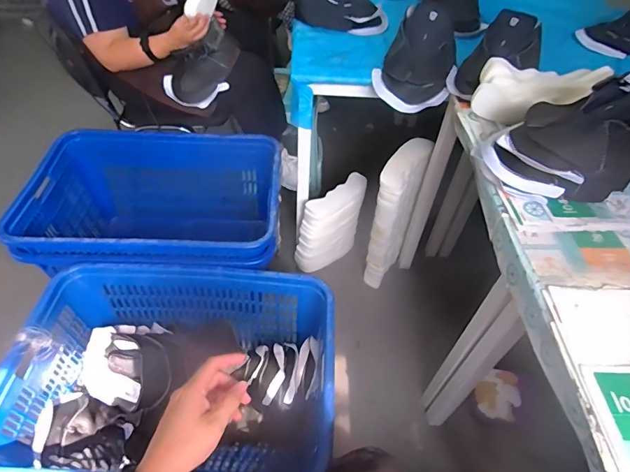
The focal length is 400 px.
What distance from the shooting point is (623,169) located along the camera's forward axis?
769mm

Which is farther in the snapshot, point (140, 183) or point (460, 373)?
point (140, 183)

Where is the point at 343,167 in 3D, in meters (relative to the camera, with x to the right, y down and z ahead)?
(0.177, -0.421, 2.498)

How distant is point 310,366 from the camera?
3.667 feet

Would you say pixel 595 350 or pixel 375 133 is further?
pixel 375 133

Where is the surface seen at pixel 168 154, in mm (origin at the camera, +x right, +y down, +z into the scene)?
(-554, -309, 1534)

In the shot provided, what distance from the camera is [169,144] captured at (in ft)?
4.924

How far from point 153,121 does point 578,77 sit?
1345 mm

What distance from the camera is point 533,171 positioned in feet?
2.616

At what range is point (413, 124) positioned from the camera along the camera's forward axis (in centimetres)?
238.5

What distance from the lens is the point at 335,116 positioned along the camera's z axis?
92.91 inches

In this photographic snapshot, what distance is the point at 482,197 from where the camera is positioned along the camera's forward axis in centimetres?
88.9

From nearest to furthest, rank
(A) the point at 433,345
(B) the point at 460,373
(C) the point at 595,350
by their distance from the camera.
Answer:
(C) the point at 595,350 < (B) the point at 460,373 < (A) the point at 433,345

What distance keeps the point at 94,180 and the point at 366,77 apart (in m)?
1.047

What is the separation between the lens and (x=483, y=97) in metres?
0.925

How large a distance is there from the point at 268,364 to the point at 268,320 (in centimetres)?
16.8

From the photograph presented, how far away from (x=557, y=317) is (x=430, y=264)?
118.9cm

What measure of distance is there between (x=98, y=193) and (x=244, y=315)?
770 millimetres

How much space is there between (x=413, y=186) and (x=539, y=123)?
0.621m

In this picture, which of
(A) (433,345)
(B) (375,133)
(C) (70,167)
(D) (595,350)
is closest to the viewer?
(D) (595,350)

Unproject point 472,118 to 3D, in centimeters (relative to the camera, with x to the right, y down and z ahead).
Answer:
(39.1, -29.3, 100.5)

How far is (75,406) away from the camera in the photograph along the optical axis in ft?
3.334

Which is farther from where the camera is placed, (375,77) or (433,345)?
(433,345)
